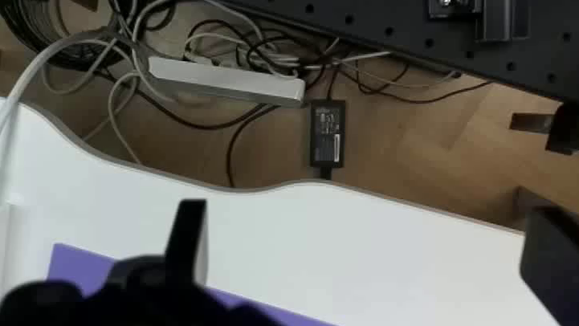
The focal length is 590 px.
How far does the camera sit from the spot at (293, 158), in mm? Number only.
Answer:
1246
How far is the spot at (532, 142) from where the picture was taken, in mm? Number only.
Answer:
1259
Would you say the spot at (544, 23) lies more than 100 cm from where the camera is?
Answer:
Nope
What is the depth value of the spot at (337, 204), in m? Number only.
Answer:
0.485
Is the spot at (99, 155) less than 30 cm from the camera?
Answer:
Nope
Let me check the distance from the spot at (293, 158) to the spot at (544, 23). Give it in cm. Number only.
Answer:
82.4
